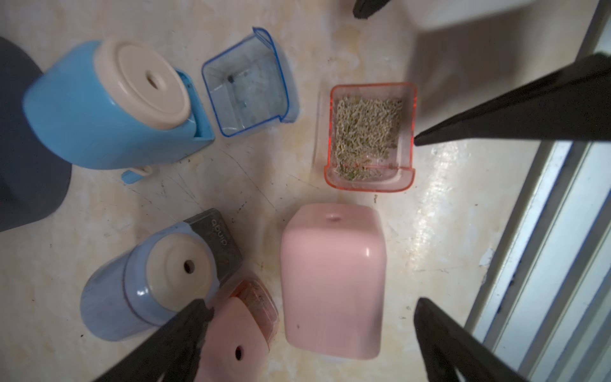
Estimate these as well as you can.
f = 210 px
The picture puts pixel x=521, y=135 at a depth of 8.8 cm.
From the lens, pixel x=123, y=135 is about 11.9 cm away.
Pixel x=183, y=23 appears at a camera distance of 17.6 cm.
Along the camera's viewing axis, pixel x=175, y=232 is 14.2 cm out.
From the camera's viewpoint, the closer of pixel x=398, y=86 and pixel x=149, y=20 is pixel x=398, y=86.
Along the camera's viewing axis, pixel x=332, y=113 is 16.3 cm out.
